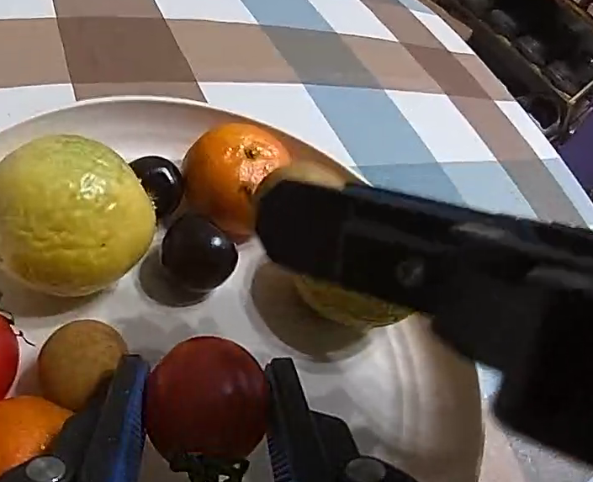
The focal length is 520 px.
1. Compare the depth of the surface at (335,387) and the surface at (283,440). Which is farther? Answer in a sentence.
The surface at (335,387) is deeper.
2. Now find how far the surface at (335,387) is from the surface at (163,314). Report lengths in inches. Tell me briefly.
~2.5 in
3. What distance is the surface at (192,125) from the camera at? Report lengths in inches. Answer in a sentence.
The depth is 7.8 in.
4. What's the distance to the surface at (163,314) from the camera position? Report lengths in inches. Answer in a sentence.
I'd say 6.5 in.
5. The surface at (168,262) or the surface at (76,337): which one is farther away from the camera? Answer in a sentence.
The surface at (168,262) is further away.
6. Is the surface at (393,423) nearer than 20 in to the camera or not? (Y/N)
Y
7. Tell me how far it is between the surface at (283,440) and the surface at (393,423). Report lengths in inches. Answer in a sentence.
My estimate is 3.7 in.
